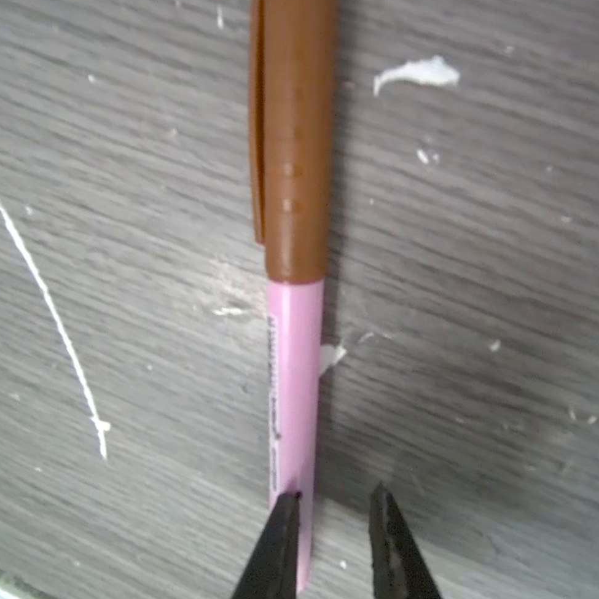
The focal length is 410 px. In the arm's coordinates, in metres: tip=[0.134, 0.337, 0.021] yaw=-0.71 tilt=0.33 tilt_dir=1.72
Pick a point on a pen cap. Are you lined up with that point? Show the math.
Pen cap: at (292, 16)
Going straight down, the gripper lands at: (343, 480)
Gap right in the picture ≈ -0.006 m
Gap up in the picture ≈ 0.095 m
Picture right, in the arm's axes = (cos(yaw), sin(yaw)) = (cos(-0.71), sin(-0.71)) = (0.758, -0.652)
Picture up, in the arm's axes = (-sin(yaw), cos(yaw)) = (0.652, 0.758)
Move = gap right · picture right + gap up · picture up = -0.006 · (0.758, -0.652) + 0.095 · (0.652, 0.758) = (0.057, 0.076) m
Goal = tip + move = (0.134, 0.337) + (0.057, 0.076) = (0.191, 0.413) m
Distance to move = √(0.057² + 0.076²) = 0.095 m
Lined up (within 0.02 m)? 0.095 ≥ 0.02, so no
